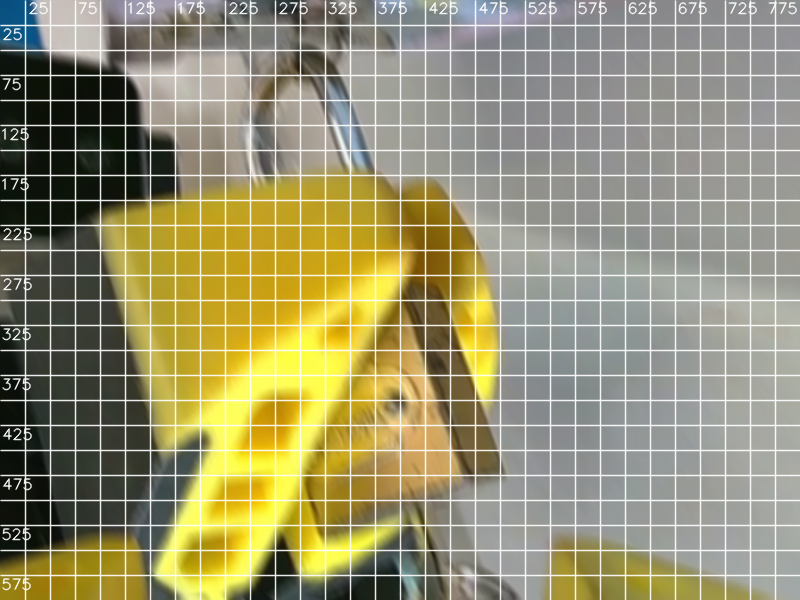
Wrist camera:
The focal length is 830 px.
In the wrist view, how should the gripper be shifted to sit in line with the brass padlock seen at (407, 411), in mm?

7 millimetres to the right, then 12 millimetres up.

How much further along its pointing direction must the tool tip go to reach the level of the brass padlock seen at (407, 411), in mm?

About 16 millimetres.

